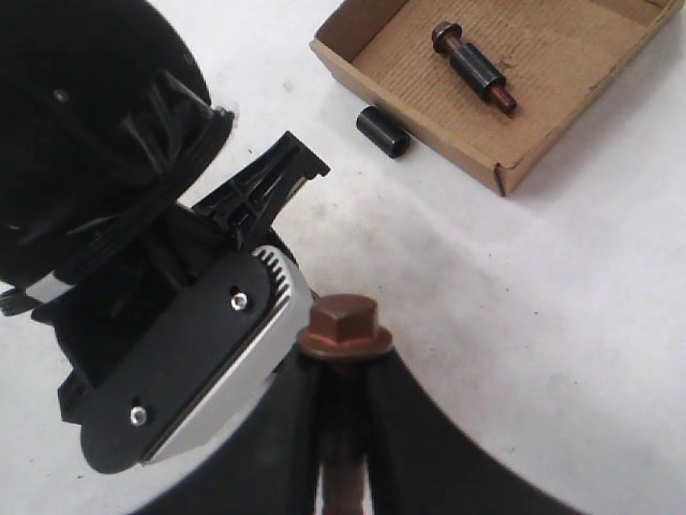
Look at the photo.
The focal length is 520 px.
Query: How far is the rust-coloured bolt @ (343,327) from where the picture was taken?
Result: about 10.4cm
Query: How far apart, point to point, are the cardboard box @ (556,55) and pixel (235,30)?
Result: about 24.4cm
Query: Can you tell me whether pixel (242,312) or the cardboard box @ (556,55) is closer to the camera?
Result: pixel (242,312)
Query: Can you tell me whether pixel (326,181) or pixel (235,30) is closer to the camera?
Result: pixel (326,181)
Query: What distance separates pixel (443,325) from the camera?
Result: about 28.6cm
